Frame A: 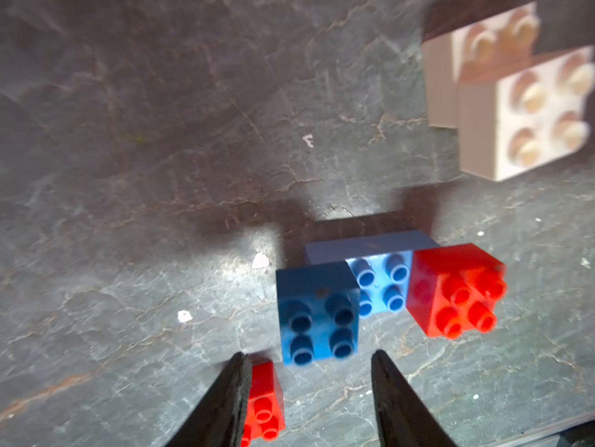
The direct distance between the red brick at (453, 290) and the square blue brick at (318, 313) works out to 5 cm.
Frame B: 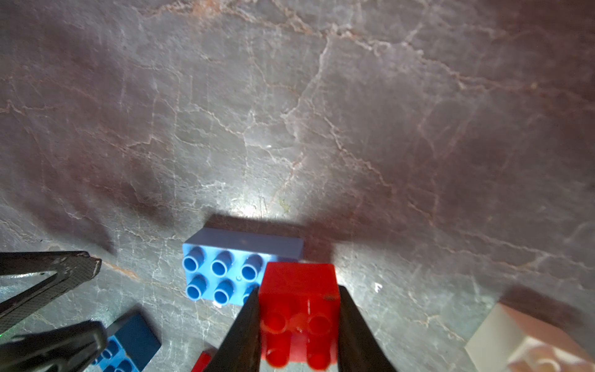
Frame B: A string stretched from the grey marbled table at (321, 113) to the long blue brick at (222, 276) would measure 9 cm.
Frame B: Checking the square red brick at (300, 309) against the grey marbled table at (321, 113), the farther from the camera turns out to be the grey marbled table.
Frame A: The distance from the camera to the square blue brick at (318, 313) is 9 cm.
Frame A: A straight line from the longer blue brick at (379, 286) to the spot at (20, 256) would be 16 cm long.
